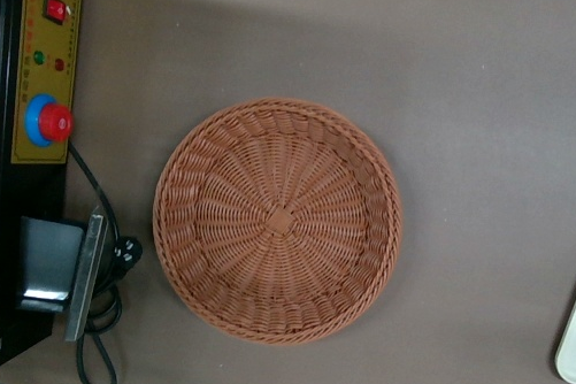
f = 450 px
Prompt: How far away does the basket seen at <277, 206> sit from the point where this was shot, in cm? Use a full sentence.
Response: The basket seen at <277, 206> is at a depth of 54.7 cm.

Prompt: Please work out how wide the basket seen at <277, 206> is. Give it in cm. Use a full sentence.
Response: The basket seen at <277, 206> measures 28.6 cm across.

